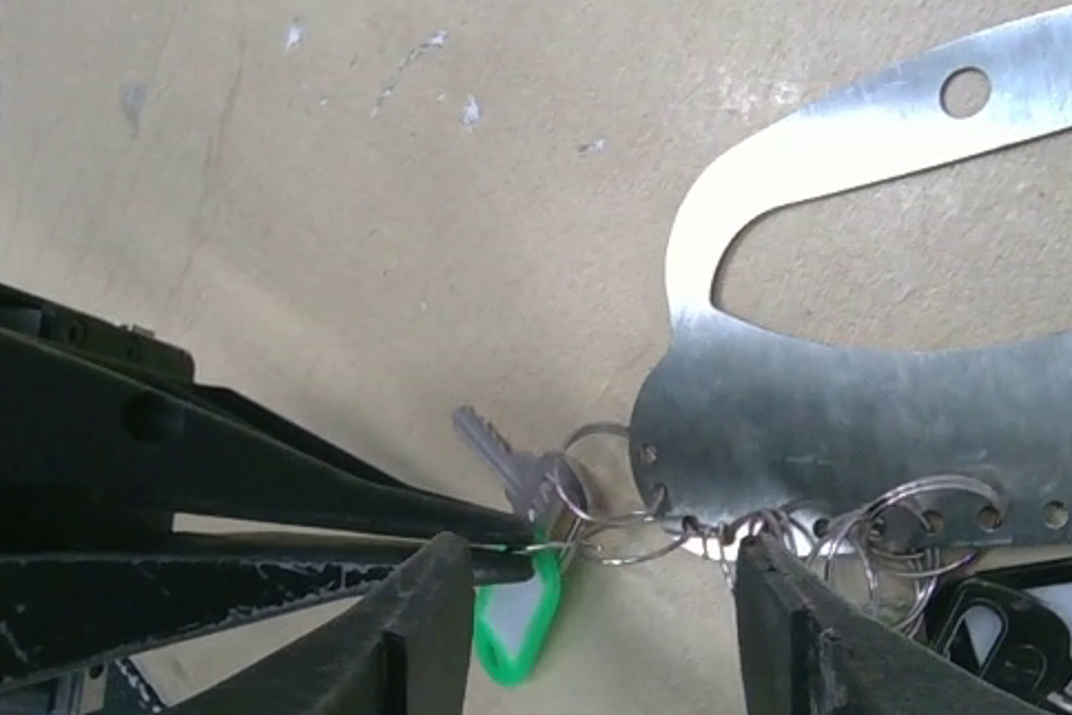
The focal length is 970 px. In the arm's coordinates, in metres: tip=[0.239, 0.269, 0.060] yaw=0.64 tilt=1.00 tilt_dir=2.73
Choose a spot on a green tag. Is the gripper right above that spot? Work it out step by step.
Green tag: pixel (514, 609)
Where the gripper would land: (756, 516)
Offset right in the image: about -0.052 m
Offset up in the image: about -0.023 m
Image right, in the arm's axes = (cos(yaw), sin(yaw)) = (cos(0.64), sin(0.64)) = (0.802, 0.597)
Image up, in the arm's axes = (-sin(yaw), cos(yaw)) = (-0.597, 0.802)
Move = offset right * image right + offset up * image up = -0.052 * (0.802, 0.597) + (-0.023) * (-0.597, 0.802) = (-0.028, -0.049) m
Target = tip + move = (0.239, 0.269) + (-0.028, -0.049) = (0.211, 0.220) m
Distance to move = sqrt((-0.028)^2 + (-0.049)^2) = 0.056 m
Lined up (within 0.02 m)? 0.056 >= 0.02, so no
